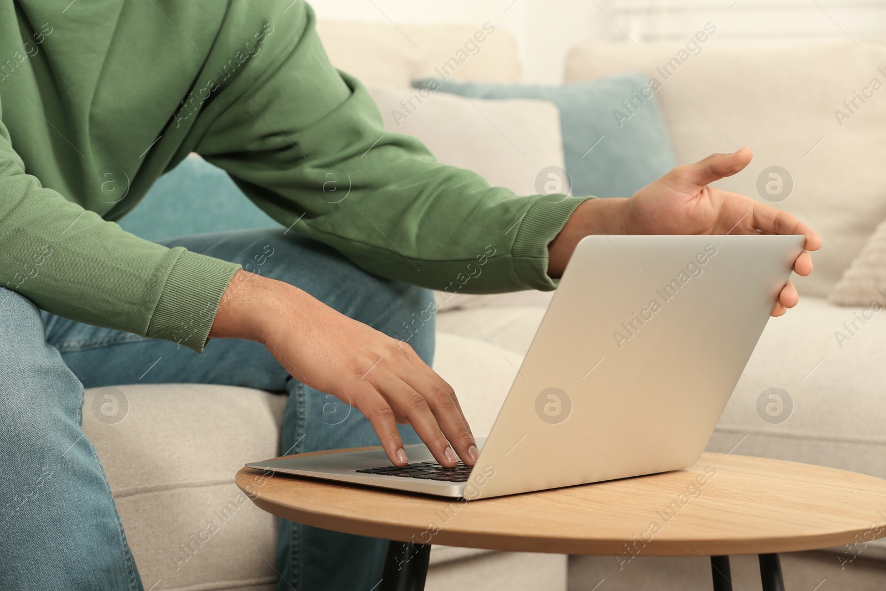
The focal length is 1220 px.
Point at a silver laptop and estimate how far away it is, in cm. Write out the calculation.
Location: (609, 372)
Edges: (251, 465), (800, 248)
Apparent size = sqrt((800 - 251)^2 + (465 - 248)^2) = 590 px
Real size: about 46.7 cm
Distance = focal length * real size / apparent size = 1220 * 46.7 / 590 = 96.6 cm
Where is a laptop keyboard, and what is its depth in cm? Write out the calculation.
Location: (425, 471)
Edges: (358, 469), (469, 472)
Apparent size = sqrt((469 - 358)^2 + (472 - 469)^2) = 111 px
Real size: about 9.3 cm
Distance = focal length * real size / apparent size = 1220 * 9.3 / 111 = 102.2 cm
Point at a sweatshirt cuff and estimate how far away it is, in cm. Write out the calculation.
Location: (190, 299)
Edges: (170, 339), (212, 257)
Apparent size = sqrt((212 - 170)^2 + (339 - 257)^2) = 92 px
Real size: about 8.0 cm
Distance = focal length * real size / apparent size = 1220 * 8.0 / 92 = 106.1 cm
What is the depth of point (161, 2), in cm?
136.2
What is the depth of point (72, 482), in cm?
102.7
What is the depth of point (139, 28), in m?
1.361
